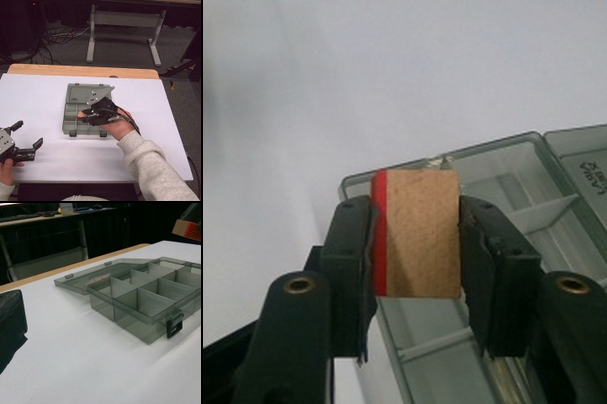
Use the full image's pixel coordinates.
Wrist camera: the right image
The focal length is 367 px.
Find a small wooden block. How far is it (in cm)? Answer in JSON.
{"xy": [417, 233], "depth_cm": 8.7}
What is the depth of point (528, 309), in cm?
7.3
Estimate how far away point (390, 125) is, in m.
0.28
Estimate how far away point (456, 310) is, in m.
0.21
